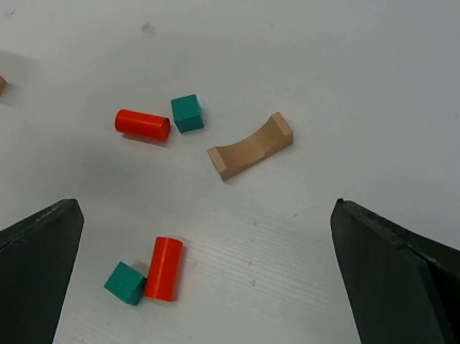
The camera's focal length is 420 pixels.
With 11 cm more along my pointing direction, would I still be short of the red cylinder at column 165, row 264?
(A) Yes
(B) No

(B) No

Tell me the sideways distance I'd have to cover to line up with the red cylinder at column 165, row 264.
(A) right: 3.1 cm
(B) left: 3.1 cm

(B) left: 3.1 cm

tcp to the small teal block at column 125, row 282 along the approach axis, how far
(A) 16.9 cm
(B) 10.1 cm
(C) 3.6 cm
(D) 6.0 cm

(D) 6.0 cm

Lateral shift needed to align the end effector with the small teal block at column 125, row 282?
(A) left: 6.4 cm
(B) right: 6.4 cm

(A) left: 6.4 cm

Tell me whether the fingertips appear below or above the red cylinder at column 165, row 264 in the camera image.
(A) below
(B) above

(B) above

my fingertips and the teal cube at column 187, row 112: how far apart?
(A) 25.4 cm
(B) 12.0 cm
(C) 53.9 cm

(A) 25.4 cm

